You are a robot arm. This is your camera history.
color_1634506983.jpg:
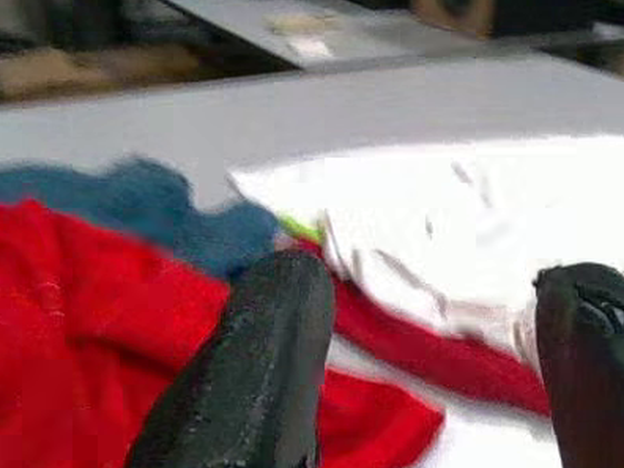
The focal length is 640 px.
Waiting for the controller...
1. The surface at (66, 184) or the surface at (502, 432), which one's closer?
the surface at (502, 432)
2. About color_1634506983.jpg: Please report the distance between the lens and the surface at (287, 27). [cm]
102.4 cm
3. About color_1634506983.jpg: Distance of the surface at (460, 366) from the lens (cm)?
31.4 cm
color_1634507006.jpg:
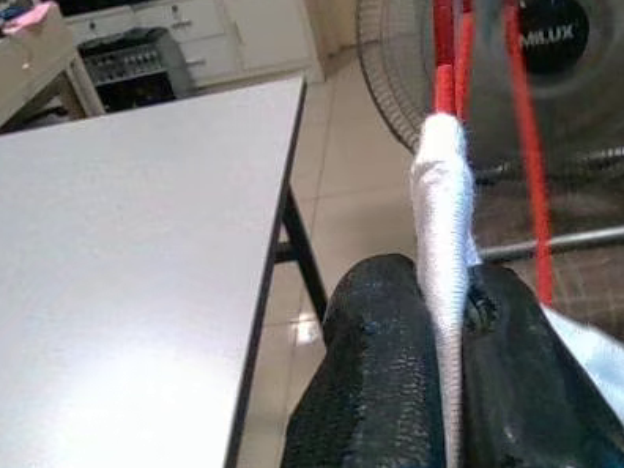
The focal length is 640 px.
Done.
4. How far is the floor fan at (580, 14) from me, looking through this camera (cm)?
76.7 cm
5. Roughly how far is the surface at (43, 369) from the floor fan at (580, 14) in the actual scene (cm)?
70.7 cm
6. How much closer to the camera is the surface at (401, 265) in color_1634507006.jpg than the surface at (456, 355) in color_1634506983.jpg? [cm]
23.2 cm
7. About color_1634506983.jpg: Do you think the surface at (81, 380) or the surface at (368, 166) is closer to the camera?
the surface at (81, 380)
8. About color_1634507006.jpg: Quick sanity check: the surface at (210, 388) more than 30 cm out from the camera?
yes
